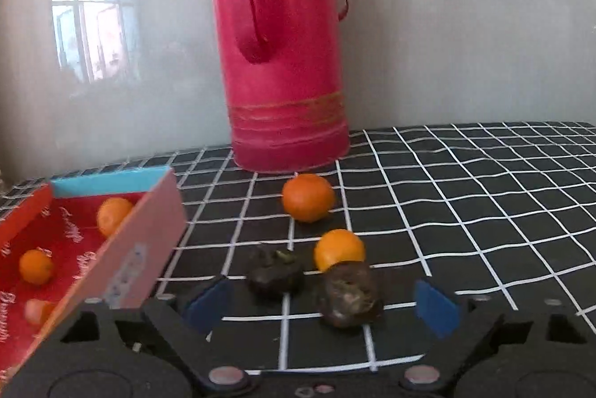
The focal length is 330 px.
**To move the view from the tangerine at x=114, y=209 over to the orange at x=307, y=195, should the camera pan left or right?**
right

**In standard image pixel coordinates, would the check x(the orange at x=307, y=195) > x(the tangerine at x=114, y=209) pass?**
yes

